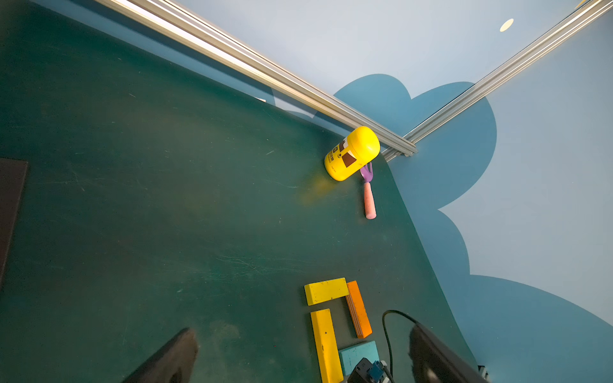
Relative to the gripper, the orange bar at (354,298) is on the right.
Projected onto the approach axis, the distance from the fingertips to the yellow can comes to 14.5 in.
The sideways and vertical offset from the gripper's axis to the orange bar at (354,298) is 3.5 in to the right and 8.5 in down.
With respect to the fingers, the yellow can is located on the right.
